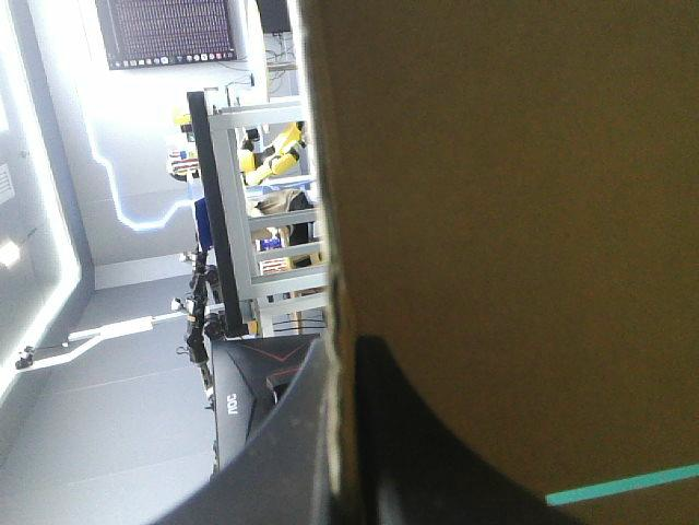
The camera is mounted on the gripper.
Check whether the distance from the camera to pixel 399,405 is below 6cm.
no

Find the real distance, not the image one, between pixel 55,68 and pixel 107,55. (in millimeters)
486mm

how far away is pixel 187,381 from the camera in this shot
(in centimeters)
430.8cm

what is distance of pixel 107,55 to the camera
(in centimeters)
522.4cm

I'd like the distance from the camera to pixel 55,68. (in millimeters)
5137mm

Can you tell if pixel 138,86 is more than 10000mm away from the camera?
no

